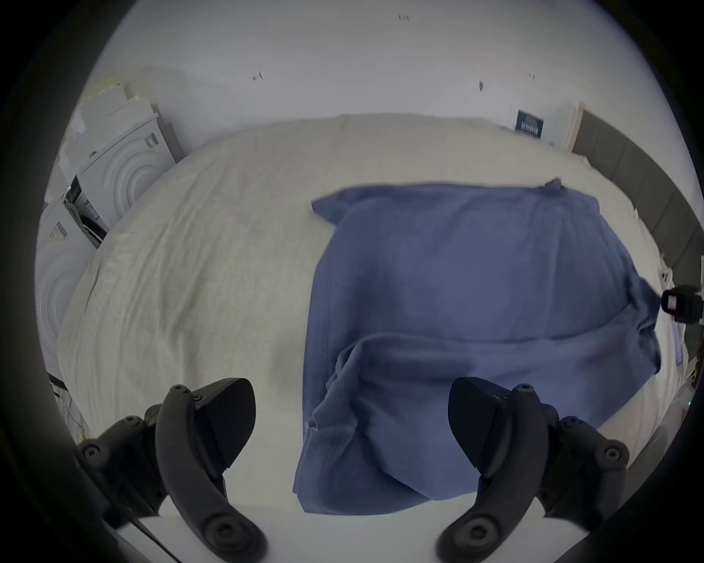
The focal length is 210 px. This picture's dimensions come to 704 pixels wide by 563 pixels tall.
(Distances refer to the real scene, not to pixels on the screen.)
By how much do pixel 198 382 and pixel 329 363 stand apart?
130 mm

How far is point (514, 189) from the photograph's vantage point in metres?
0.263

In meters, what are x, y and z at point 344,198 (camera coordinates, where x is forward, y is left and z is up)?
(0.237, 0.010, 0.100)

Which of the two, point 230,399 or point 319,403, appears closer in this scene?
point 230,399

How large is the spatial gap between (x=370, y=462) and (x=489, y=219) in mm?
292

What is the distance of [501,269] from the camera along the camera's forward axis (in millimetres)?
187

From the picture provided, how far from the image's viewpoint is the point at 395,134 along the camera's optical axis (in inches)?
16.62

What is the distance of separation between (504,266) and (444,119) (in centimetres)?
72.8

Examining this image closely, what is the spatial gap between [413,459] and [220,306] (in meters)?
0.221

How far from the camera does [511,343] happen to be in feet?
0.474

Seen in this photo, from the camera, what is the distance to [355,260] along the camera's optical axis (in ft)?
0.663

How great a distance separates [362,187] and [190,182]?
0.514m

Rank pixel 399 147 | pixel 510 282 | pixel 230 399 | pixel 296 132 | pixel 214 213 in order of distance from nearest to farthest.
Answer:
pixel 230 399
pixel 510 282
pixel 214 213
pixel 399 147
pixel 296 132

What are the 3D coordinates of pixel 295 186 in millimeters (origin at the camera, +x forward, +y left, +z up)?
(296, 90, 150)

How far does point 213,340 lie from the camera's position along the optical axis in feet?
0.548

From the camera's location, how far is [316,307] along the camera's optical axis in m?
0.179

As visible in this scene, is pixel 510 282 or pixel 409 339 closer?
pixel 409 339

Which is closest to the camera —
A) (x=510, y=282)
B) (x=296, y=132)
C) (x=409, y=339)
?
(x=409, y=339)

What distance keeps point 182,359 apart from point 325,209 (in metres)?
0.233

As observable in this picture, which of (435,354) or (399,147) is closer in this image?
(435,354)

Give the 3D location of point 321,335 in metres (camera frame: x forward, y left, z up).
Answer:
(0.165, 0.026, -0.043)

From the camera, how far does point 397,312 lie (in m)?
0.172

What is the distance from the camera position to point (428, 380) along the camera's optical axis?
0.137 m
